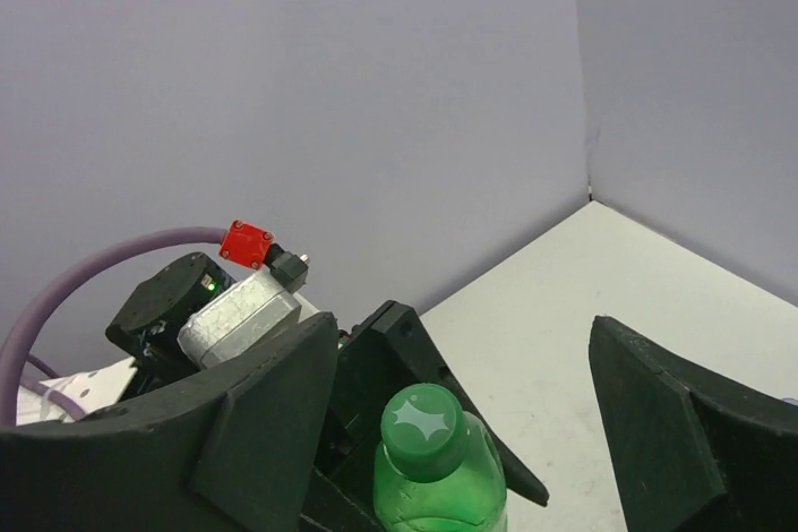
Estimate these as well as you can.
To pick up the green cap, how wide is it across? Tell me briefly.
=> A gripper closing on the green cap needs an opening of about 3.1 centimeters.
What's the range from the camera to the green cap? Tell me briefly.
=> From the lens, the green cap is about 17.6 centimeters away.
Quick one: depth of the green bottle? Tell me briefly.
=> The green bottle is at a depth of 18.3 centimeters.
